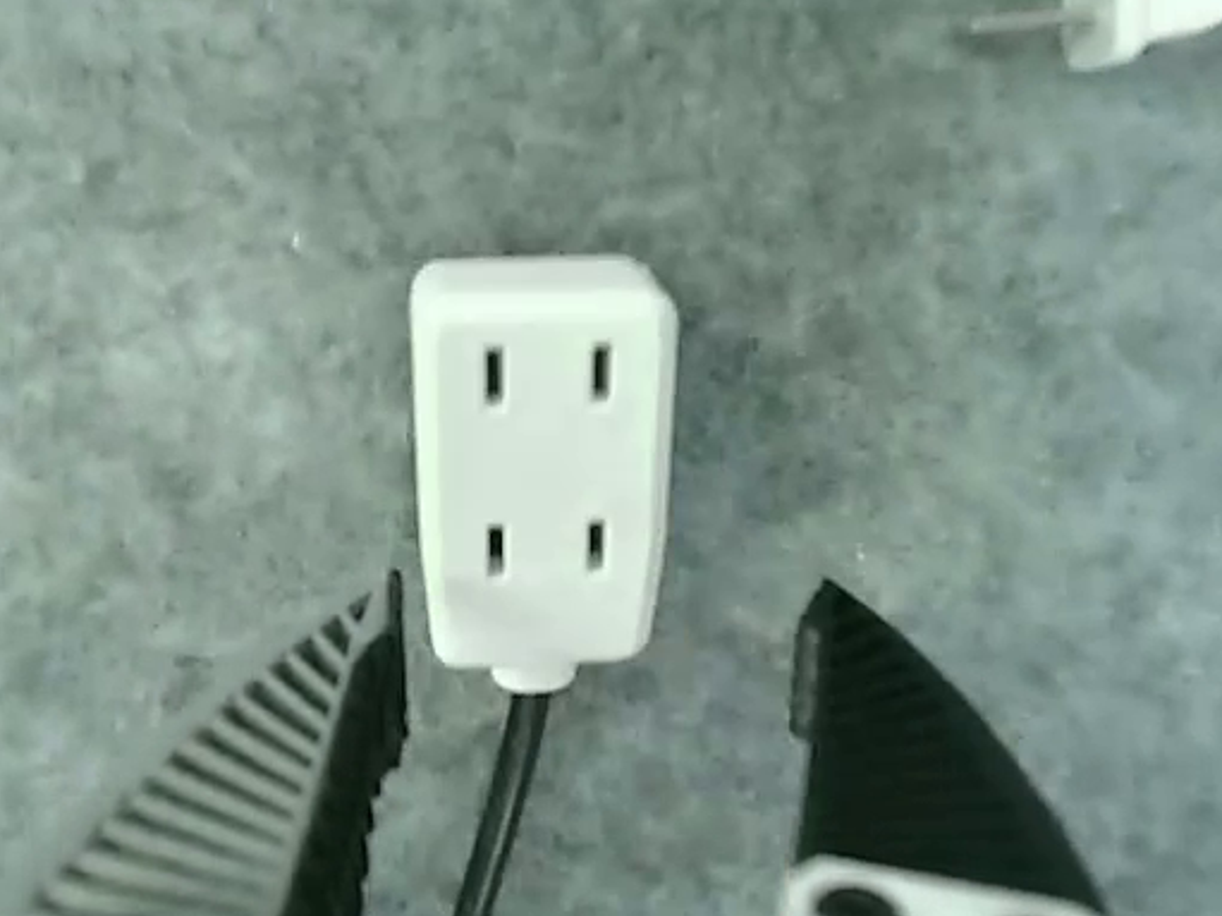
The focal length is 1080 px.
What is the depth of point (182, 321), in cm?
13.8
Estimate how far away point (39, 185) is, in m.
0.132
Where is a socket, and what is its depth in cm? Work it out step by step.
Location: (544, 467)
Edge pixels: (542, 259), (553, 690)
Apparent size = sqrt((553 - 542)^2 + (690 - 259)^2) = 431 px
Physical size ≈ 5.4 cm
Depth = focal length * physical size / apparent size = 1080 * 5.4 / 431 = 13.5 cm
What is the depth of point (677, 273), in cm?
14.3
